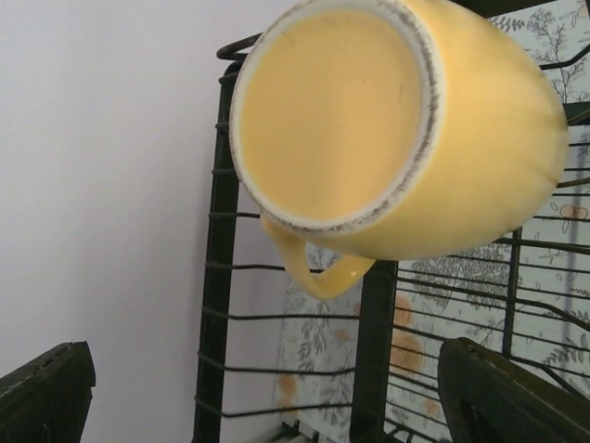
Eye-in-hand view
distance left right from fingers to the small handle at [347, 275]? A rough figure will do.
Answer: right by 3 cm
How far does the TCP still need to travel forward to reach the level of the small handle at [347, 275]? A rough figure will do.
Answer: 7 cm
If the gripper were to line up with the rack at [218, 277], would it shift left or right?
Answer: left
Robot self-check: advance 20 cm in gripper direction; still short of the rack at [218, 277]?
Answer: no
